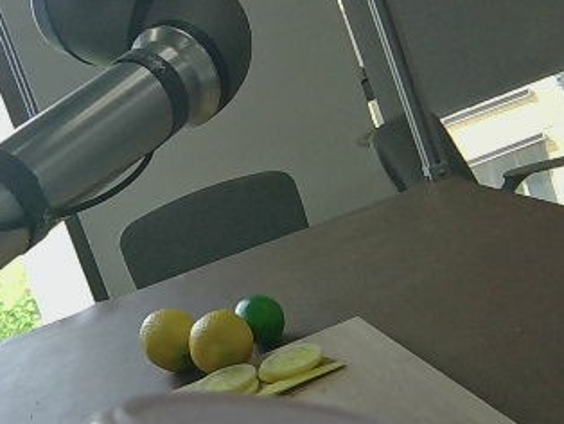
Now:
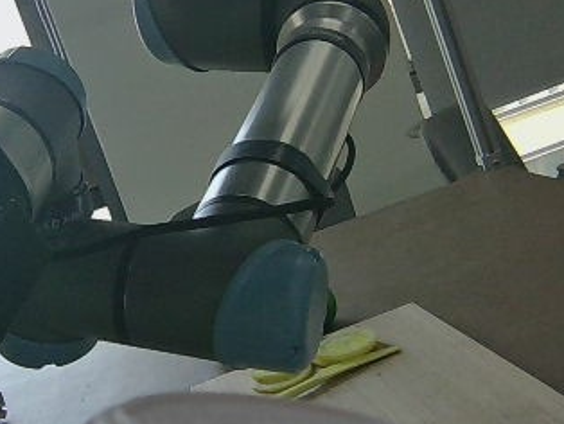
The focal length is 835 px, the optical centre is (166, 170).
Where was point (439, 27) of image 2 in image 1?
[385, 37]
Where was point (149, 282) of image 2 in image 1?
moved
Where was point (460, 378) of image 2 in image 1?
[401, 394]
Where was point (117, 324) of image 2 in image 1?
moved
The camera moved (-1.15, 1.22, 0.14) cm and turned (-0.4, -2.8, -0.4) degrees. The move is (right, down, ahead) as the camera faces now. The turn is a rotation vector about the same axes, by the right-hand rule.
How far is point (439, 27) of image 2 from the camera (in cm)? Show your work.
Match in image 1: (385, 37)
Lens distortion: small
Corrected for the turn = (385, 37) rotated by (0.4, 2.8, 0.4) degrees = (430, 31)
Shift in x = 430 − 439 = -9 px, too small to triangulate
Estimated depth ≈ 130.8 cm
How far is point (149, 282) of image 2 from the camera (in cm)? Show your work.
Match in image 1: it moved, so can't triangulate
Estimated depth ≈ 43.8 cm
